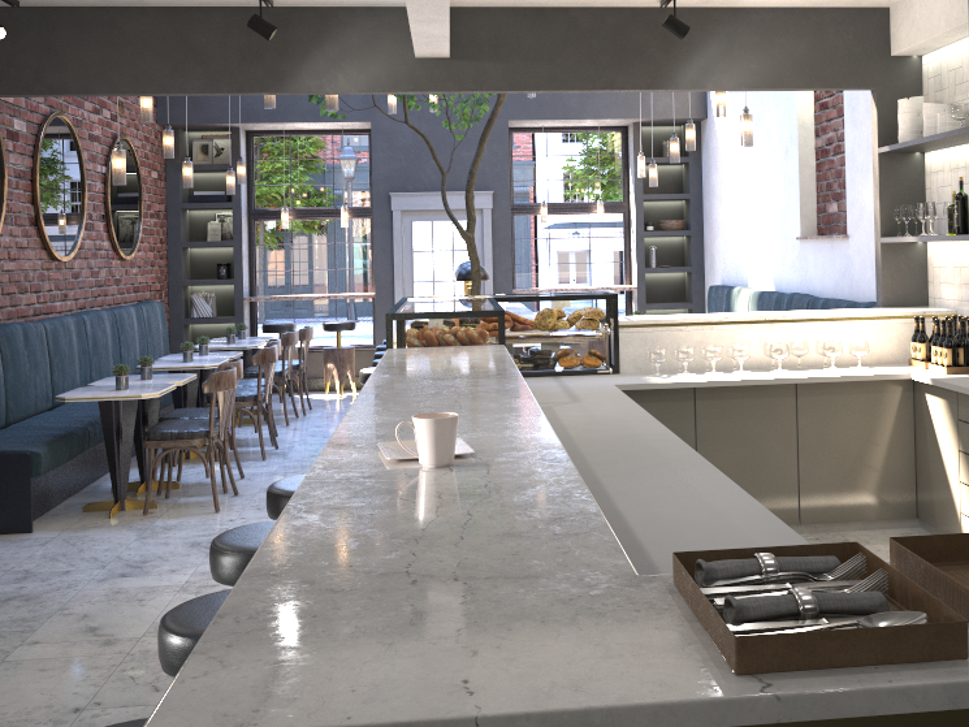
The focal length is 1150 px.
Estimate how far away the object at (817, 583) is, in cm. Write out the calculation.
Edge pixels: (707, 597), (886, 578)
Real size ≈ 19.7 cm
Size in pixels = √((886 − 707)² + (597 − 578)²) = 180 px
Depth = focal length × real size / size in pixels = 1150 × 19.7 / 180 = 125.9 cm
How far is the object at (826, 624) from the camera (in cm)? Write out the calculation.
Edge pixels: (732, 631), (927, 617)
Real size ≈ 19.9 cm
Size in pixels = √((927 − 732)² + (631 − 617)²) = 196 px
Depth = focal length × real size / size in pixels = 1150 × 19.9 / 196 = 116.8 cm
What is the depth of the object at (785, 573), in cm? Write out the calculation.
Edge pixels: (695, 574), (864, 565)
Real size ≈ 19.6 cm
Size in pixels = √((864 − 695)² + (574 − 565)²) = 169 px
Depth = focal length × real size / size in pixels = 1150 × 19.6 / 169 = 133.4 cm
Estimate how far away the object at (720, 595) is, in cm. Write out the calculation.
Edge pixels: (707, 597), (866, 592)
Real size ≈ 17.9 cm
Size in pixels = √((866 − 707)² + (597 − 592)²) = 159 px
Depth = focal length × real size / size in pixels = 1150 × 17.9 / 159 = 129.5 cm
